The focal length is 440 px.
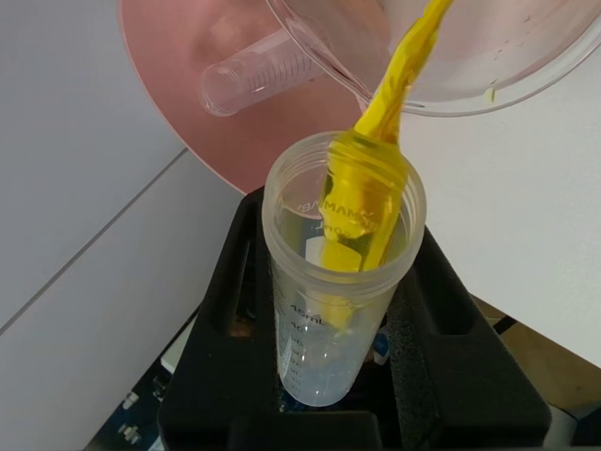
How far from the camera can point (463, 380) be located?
0.070 m

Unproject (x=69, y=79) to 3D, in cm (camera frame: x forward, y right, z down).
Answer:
(27.8, -15.1, -9.5)

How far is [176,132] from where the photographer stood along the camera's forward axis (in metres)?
0.266

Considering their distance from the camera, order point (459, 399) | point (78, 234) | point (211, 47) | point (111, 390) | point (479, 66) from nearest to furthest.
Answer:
1. point (459, 399)
2. point (479, 66)
3. point (211, 47)
4. point (78, 234)
5. point (111, 390)

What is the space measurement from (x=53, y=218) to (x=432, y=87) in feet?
1.025

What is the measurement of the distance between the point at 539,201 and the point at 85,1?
0.971ft

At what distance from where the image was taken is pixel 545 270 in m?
0.291

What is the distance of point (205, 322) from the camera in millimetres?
82

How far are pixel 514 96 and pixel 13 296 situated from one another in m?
0.369

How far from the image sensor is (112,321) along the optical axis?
0.485 m

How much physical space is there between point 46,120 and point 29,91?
25mm

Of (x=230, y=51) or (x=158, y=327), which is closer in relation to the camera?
(x=230, y=51)

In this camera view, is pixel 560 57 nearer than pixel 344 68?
Yes

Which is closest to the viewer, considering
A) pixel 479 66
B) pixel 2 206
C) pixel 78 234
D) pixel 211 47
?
pixel 479 66

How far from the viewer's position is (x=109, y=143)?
33.9 centimetres

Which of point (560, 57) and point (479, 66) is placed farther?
point (479, 66)

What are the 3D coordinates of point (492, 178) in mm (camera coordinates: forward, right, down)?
(258, 113, -28)

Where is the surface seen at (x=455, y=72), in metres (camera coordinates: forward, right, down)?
(0.110, 0.039, -0.039)

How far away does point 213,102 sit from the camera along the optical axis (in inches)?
9.89

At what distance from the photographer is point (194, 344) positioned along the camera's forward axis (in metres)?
0.077

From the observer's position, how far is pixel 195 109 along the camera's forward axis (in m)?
0.267

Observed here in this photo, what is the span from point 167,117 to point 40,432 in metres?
0.404

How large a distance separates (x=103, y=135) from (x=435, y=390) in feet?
1.071
